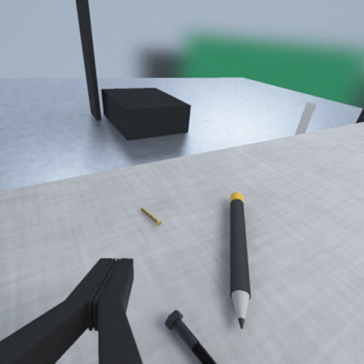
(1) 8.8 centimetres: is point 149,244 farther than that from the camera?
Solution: yes
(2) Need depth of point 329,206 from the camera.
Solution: Somewhere near 23.6 centimetres.
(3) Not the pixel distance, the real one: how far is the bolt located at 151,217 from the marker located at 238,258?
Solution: About 8.0 centimetres.
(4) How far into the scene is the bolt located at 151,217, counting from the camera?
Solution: The bolt located at 151,217 sits about 19.5 centimetres away.
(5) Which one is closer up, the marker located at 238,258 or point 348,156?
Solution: Looks like the marker located at 238,258.
